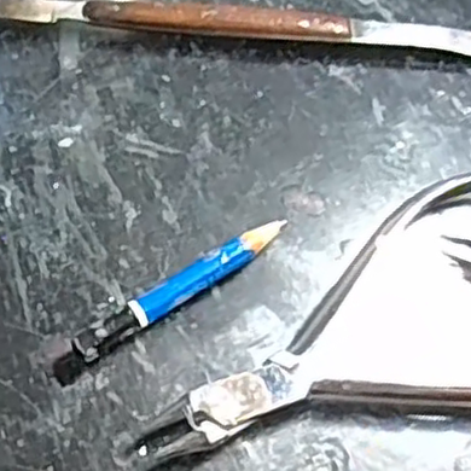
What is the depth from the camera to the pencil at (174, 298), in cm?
22.6
